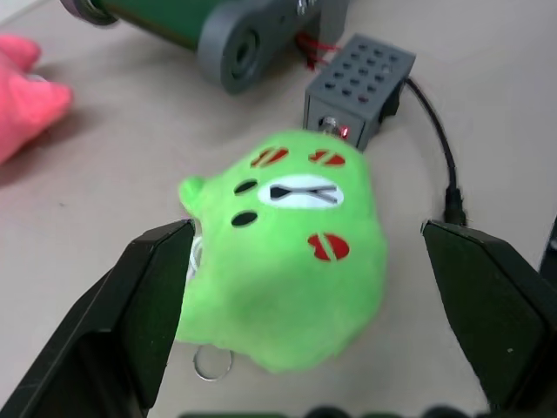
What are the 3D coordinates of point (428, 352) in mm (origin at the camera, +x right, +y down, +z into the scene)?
(62, 58, 140)

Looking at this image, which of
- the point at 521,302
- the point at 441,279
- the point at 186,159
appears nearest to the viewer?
the point at 521,302

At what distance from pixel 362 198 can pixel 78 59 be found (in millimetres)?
220

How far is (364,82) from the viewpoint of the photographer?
0.178 meters

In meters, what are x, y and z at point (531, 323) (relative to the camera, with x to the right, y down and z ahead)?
(0.046, 0.020, 0.061)

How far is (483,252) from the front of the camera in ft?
0.247

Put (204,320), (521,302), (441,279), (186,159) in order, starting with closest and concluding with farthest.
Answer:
(521,302), (441,279), (204,320), (186,159)

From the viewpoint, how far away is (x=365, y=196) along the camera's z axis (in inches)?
5.79

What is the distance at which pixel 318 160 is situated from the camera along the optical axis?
14.9 cm

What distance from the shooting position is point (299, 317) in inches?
4.74

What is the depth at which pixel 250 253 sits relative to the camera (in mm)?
126

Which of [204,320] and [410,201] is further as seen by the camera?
[410,201]

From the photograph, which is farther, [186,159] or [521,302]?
[186,159]

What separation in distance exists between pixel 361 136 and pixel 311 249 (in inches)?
3.35

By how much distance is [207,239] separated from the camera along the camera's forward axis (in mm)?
143

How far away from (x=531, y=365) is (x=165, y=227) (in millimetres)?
86

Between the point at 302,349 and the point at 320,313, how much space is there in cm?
1.5

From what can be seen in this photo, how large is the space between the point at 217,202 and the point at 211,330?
5.4 cm

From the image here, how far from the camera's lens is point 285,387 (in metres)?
0.138

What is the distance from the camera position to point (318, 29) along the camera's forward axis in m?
0.225

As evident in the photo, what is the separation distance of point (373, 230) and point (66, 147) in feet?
0.591

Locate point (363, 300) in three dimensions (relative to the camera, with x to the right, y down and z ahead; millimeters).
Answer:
(31, 33, 126)

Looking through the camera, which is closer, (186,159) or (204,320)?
(204,320)
